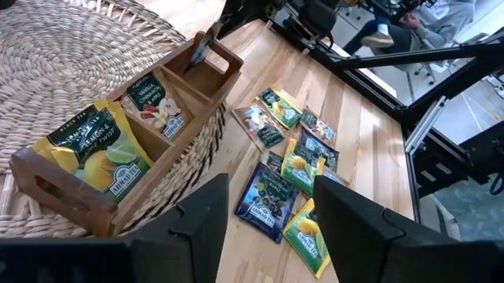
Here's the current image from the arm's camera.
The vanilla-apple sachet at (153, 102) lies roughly 19.4 cm from the fingertips.
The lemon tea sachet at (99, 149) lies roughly 15.7 cm from the fingertips.
